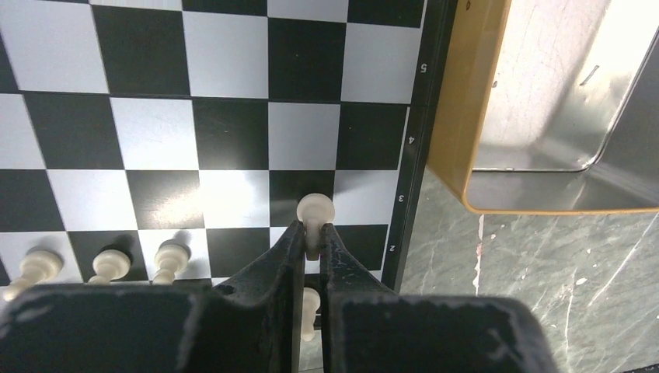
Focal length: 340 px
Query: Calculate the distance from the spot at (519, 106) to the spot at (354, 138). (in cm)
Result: 9.4 cm
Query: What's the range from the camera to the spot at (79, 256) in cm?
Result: 16.3 cm
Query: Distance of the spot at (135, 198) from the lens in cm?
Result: 15.4 cm
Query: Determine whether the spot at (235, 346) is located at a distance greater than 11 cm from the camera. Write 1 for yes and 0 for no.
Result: 0
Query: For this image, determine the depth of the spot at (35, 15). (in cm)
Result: 11.9 cm
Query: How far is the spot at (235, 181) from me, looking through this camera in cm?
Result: 15.7 cm
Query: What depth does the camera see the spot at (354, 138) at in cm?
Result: 15.7 cm
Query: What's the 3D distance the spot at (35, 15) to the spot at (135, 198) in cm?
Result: 7.7 cm
